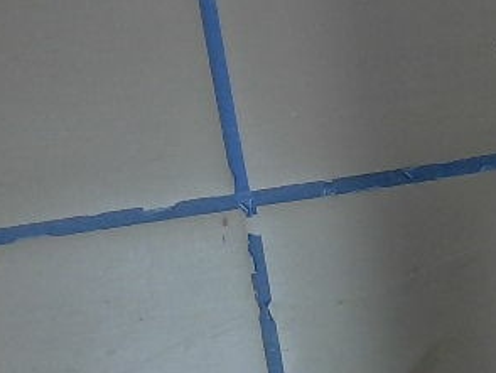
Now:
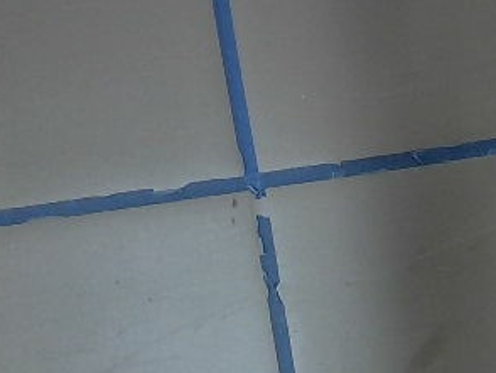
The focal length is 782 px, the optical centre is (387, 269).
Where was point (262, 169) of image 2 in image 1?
[253, 187]
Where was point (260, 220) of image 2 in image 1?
[251, 238]
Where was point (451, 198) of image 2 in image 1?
[443, 215]
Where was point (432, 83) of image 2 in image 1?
[424, 100]
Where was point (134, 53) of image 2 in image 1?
[122, 71]
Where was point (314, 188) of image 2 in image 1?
[305, 206]
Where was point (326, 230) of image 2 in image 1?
[317, 248]
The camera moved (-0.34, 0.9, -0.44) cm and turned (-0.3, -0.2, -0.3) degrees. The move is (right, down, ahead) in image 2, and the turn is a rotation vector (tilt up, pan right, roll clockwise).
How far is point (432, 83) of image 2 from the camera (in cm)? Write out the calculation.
In image 1: (424, 100)
Lens distortion: small
Without the rotation = (424, 100) rotated by (0.3, 0.2, 0.3) degrees = (428, 96)
Disparity in y = 96 − 83 = 13 px
Pixels from centre = 96 − 269 = -173 px
Depth = (focal length × move down − pixels from centre × move ahead) ÷ disparity = (782 × 0.9 − (-173) × (-0.44)) ÷ 13 = (703.8 − 76.12) ÷ 13 = 627.68 ÷ 13 = 48.3 cm
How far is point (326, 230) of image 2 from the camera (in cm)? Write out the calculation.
In image 1: (317, 248)
Lens distortion: small
Without the rotation = (317, 248) rotated by (0.3, 0.2, 0.3) degrees = (320, 244)
Disparity in y = 244 − 230 = 14 px
Pixels from centre = 244 − 269 = -25 px
Depth = (focal length × move down − pixels from centre × move ahead) ÷ disparity = (782 × 0.9 − (-25) × (-0.44)) ÷ 14 = (703.8 − 11) ÷ 14 = 692.8 ÷ 14 = 49.5 cm
